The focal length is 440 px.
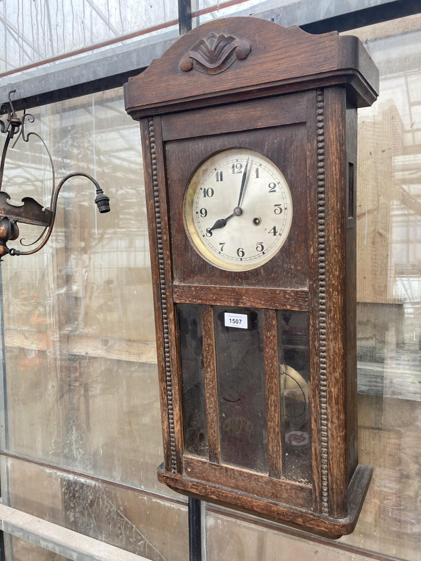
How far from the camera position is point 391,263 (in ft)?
3.43

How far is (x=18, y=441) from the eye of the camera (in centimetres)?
172

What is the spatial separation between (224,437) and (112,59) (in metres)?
0.96

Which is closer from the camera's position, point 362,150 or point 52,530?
point 362,150

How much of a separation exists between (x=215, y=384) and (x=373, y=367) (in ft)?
1.44

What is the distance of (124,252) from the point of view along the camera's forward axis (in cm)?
142

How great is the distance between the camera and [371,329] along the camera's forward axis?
3.55 ft

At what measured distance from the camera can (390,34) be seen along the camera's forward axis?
1.00 m

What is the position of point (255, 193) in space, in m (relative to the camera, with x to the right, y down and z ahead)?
(0.08, -0.16, 0.80)

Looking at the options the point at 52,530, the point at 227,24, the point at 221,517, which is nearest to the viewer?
the point at 227,24

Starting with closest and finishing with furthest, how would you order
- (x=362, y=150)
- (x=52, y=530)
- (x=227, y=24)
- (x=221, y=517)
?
(x=227, y=24) < (x=362, y=150) < (x=221, y=517) < (x=52, y=530)

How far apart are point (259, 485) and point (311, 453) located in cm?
13

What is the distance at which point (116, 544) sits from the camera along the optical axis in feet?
4.99

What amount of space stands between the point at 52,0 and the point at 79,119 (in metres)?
0.41

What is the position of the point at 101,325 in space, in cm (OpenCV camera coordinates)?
(-37, 15, 149)

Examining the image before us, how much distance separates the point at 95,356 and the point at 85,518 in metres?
0.60

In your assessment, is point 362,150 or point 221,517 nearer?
point 362,150

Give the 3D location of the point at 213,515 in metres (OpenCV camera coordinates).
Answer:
(0.01, 0.71, 1.33)

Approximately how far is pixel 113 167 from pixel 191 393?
2.68ft

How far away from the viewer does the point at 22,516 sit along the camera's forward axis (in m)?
1.65

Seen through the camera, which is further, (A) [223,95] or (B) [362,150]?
(B) [362,150]

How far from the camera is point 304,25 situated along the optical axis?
93cm

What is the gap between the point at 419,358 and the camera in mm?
1047
